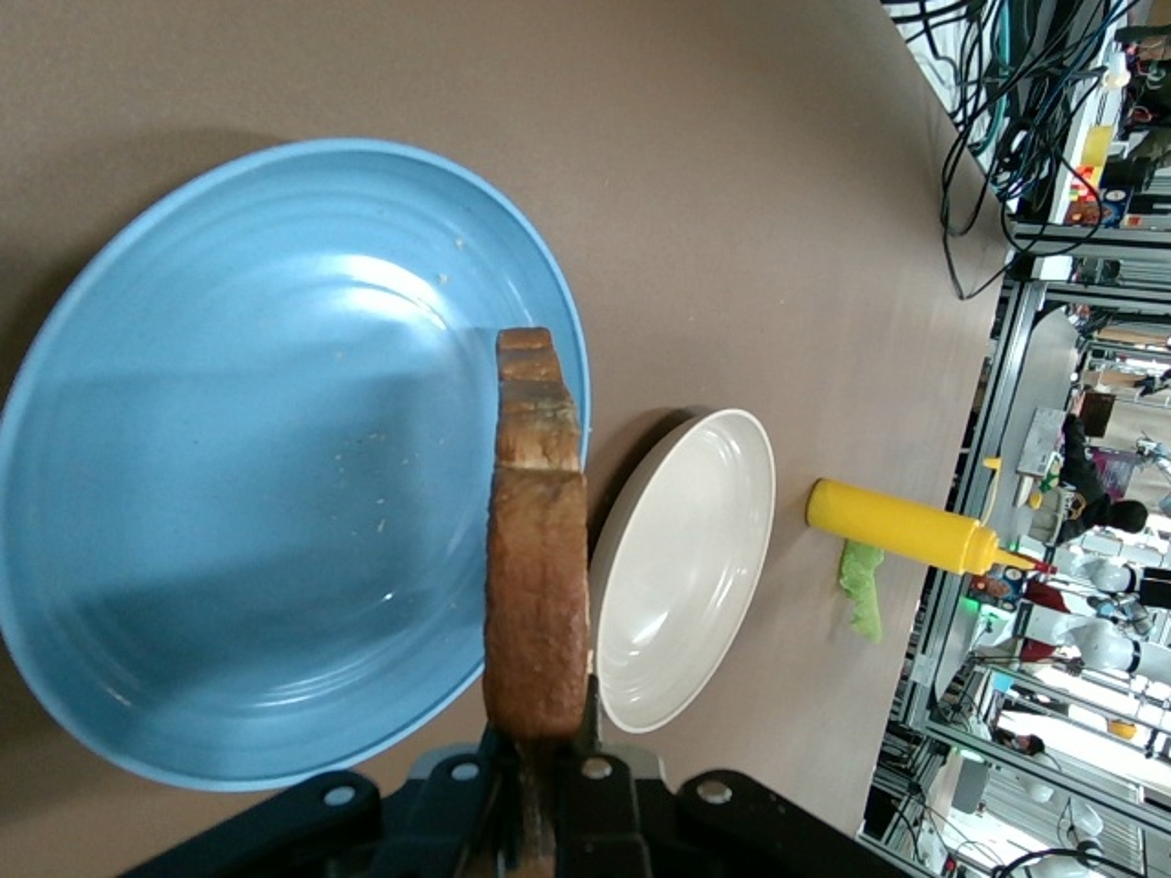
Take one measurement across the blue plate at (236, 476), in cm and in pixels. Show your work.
Real span ≈ 18.8 cm
Opposite edges: (129, 771), (426, 152)
Span in the image = √((426 - 129)² + (771 - 152)²) = 687 px
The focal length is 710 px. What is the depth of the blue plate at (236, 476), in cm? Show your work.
Depth = focal length · real span / span in the image = 710 · 18.8 / 687 = 19.4 cm
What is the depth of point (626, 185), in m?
0.330
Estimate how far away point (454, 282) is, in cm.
25.2
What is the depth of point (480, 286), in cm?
26.0
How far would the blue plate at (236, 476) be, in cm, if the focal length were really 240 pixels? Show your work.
Depth = focal length · real span / span in the image = 240 · 18.8 / 687 = 6.6 cm
